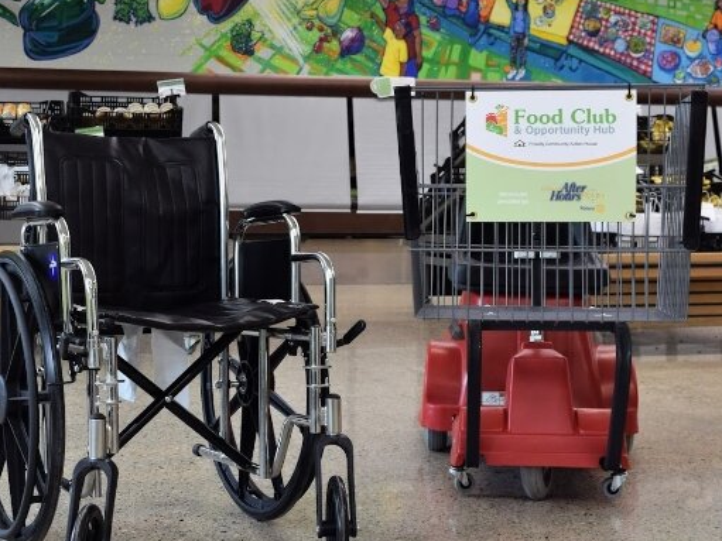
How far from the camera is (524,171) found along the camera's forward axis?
2.75m

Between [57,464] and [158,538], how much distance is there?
525mm

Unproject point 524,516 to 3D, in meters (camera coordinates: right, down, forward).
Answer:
(0.40, 0.61, 2.79)

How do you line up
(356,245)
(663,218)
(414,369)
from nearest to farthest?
(663,218) → (414,369) → (356,245)

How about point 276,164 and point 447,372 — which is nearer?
point 447,372

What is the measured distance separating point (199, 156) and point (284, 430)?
0.75 metres

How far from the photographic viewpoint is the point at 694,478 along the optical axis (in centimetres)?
318

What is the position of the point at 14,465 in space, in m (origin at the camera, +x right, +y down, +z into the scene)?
(-0.77, 0.44, 2.53)

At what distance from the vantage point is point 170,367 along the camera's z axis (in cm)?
255

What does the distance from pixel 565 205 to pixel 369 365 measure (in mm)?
2780

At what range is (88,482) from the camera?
2.12 metres

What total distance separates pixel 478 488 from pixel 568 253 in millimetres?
676

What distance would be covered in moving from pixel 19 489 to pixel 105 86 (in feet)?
28.3

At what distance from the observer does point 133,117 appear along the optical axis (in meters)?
6.21

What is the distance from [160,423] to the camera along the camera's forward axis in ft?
12.9

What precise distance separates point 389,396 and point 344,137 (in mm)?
6920

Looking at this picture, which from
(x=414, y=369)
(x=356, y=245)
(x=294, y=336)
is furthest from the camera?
(x=356, y=245)

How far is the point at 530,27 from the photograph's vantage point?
11.7 meters

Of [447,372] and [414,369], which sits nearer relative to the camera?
[447,372]

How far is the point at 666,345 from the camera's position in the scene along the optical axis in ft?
20.0

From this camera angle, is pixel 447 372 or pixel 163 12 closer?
pixel 447 372

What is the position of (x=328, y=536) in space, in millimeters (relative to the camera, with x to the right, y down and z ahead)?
(-65, 532, 2264)

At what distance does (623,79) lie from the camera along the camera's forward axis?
39.7 feet
